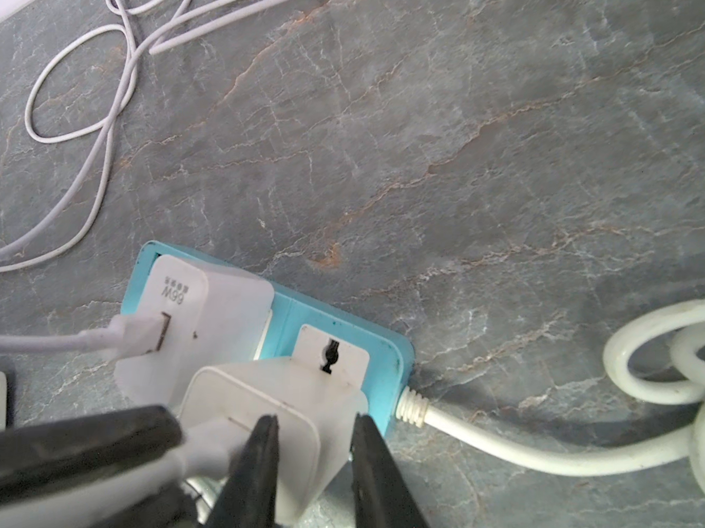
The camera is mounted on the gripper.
- Estimate how far from the lens the spot at (442,342) is.
A) 175 mm
B) 92 mm
C) 25 mm
D) 48 mm
- A)
- Estimate how far from the lens the spot at (321,164) is.
A) 129 mm
B) 202 mm
C) 316 mm
- B)
- Estimate how far from the lens the spot at (229,117) is.
A) 533 mm
B) 224 mm
C) 346 mm
D) 822 mm
- B)
- Estimate how far from the lens the spot at (564,48) is.
A) 358 mm
B) 175 mm
- B)
- Estimate how far from the lens the spot at (284,273) is.
A) 101 mm
B) 200 mm
- B)
- Estimate how far from the lens the spot at (156,410) is.
A) 274 mm
B) 151 mm
C) 83 mm
D) 497 mm
- C)
